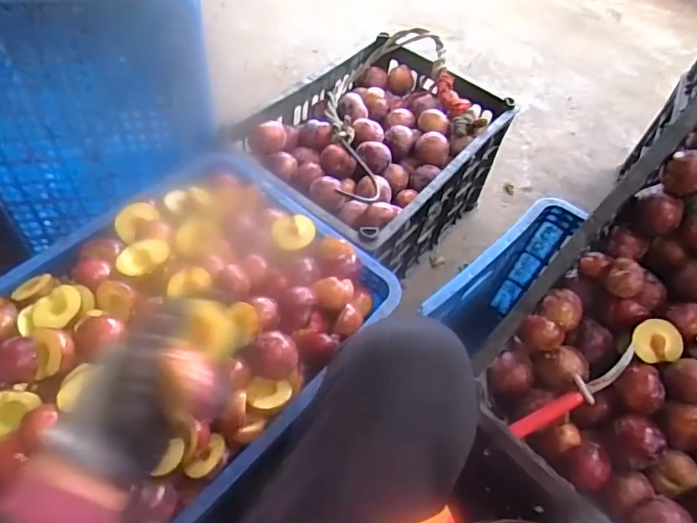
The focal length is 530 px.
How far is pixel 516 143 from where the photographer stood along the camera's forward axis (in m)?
1.35

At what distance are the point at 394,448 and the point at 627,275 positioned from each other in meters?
0.34

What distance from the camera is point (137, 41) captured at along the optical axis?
2.358ft

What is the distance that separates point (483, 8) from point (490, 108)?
0.97 m

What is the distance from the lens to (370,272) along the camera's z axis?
2.348 ft

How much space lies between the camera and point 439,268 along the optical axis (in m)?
1.13

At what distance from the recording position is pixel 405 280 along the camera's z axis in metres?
1.11

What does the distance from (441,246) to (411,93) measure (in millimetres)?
327

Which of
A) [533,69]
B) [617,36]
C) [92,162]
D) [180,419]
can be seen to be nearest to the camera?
[180,419]

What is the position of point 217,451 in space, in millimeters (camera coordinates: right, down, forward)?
(-132, 192, 539)

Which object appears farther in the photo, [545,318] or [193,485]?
[545,318]

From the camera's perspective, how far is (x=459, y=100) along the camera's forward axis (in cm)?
103.0

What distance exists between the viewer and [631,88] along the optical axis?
1.60m

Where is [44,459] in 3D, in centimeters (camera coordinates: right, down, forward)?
(-18.3, 11.9, 32.1)

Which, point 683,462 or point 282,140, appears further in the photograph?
point 282,140

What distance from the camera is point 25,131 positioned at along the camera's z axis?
78.8cm

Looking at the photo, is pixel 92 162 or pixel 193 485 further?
pixel 92 162

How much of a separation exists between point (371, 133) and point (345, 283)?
1.249 feet

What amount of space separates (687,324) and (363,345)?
14.61 inches

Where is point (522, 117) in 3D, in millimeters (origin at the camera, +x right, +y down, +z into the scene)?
(465, -386, 1428)

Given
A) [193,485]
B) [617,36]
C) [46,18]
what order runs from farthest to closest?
[617,36] > [46,18] > [193,485]

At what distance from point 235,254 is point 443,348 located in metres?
0.30

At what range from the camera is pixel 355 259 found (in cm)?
71.0
